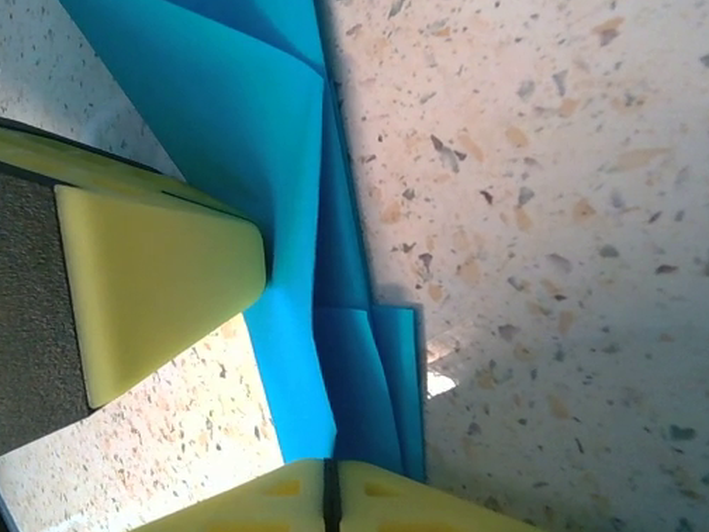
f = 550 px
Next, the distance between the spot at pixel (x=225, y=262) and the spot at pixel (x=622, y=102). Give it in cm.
Somewhere around 6.6 centimeters.

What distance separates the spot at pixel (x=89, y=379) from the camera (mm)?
82 millimeters from the camera.

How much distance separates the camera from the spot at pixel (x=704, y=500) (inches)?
Close to 2.5 inches.

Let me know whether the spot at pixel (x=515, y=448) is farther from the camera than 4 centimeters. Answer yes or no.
Yes

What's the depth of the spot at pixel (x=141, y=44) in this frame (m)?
0.117 meters from the camera.

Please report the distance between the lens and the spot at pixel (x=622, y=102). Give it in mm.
Roughly 65 millimeters.

